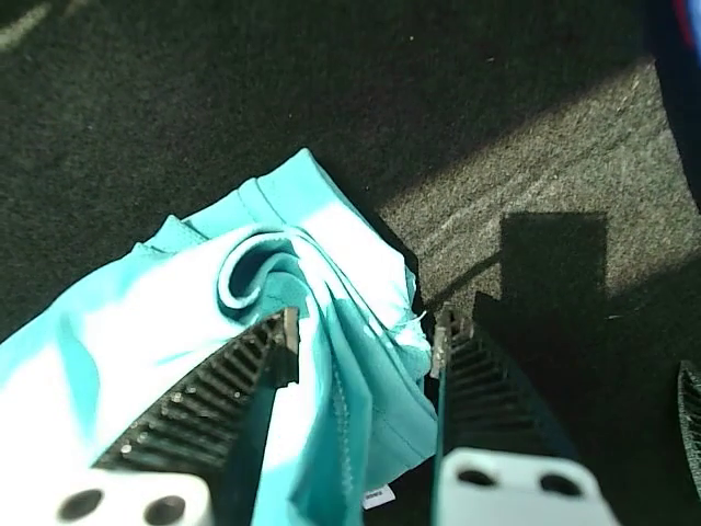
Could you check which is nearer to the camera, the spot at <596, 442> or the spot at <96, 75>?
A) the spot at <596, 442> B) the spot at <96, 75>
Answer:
B)
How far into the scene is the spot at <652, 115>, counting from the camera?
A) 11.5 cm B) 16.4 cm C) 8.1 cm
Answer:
B)
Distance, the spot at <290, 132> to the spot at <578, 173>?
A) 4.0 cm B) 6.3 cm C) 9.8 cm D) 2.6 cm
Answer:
C)
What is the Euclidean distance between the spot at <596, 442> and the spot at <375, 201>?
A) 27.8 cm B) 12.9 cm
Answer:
B)
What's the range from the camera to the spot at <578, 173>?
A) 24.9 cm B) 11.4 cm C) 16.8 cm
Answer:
C)
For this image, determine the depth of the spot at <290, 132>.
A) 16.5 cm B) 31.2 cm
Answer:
A)
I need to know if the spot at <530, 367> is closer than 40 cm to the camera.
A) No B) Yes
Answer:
B)
